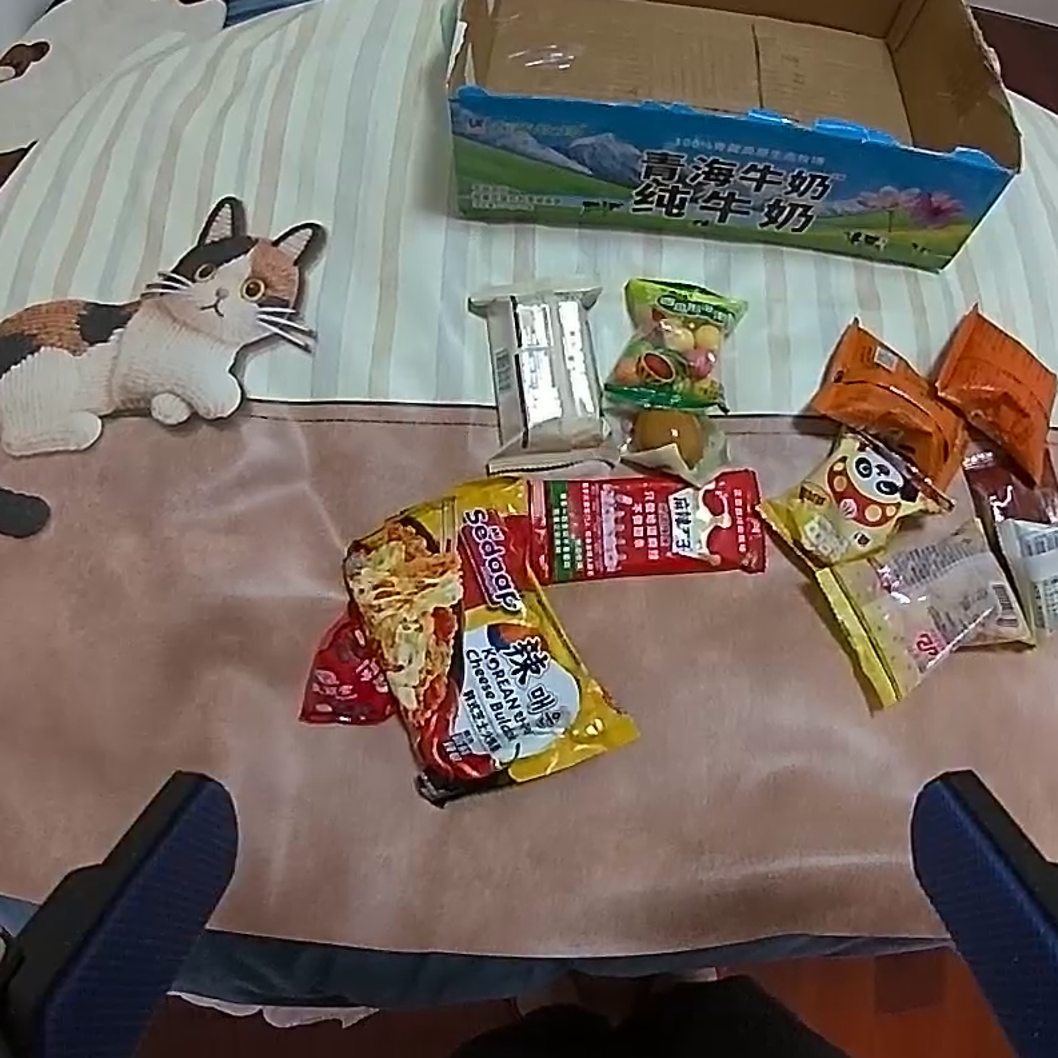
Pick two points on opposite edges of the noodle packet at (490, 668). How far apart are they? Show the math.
Real size ≈ 15.3 cm
Opposite edges: (423, 504), (535, 778)
Size in pixels = √((535 - 423)² + (778 - 504)²) = 296 px
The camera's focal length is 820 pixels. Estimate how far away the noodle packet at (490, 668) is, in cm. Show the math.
Distance from the camera = focal length · real size / size in pixels = 820 · 15.3 / 296 = 42.4 cm
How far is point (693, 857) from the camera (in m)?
0.361
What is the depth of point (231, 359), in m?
0.429
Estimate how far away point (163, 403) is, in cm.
42.3
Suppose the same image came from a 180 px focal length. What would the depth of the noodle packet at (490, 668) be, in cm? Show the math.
Distance from the camera = focal length · real size / size in pixels = 180 · 15.3 / 296 = 9.3 cm
